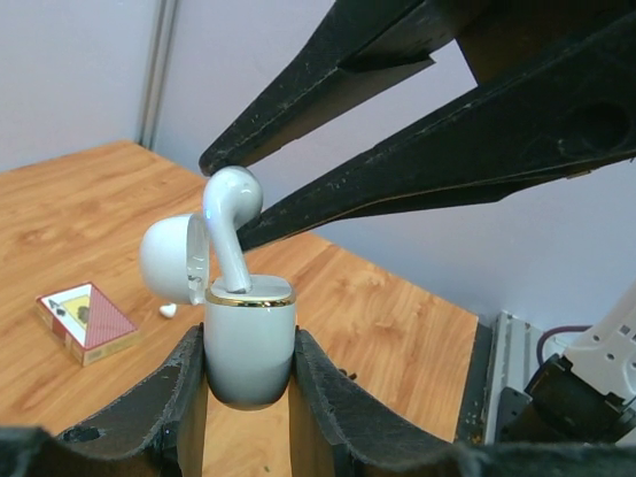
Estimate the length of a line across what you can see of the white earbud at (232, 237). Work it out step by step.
Actual span ≈ 3.0 cm
Endpoints: (232, 167), (232, 292)
Apparent span = 292 - 167 = 125 px
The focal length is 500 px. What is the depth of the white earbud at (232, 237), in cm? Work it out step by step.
Distance = focal length * actual span / apparent span = 500 * 3.0 / 125 = 12.0 cm
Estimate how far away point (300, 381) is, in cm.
11.6
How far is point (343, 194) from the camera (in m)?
0.104
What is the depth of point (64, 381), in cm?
46.3
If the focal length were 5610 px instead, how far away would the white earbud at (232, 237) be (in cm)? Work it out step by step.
Distance = focal length * actual span / apparent span = 5610 * 3.0 / 125 = 134.6 cm
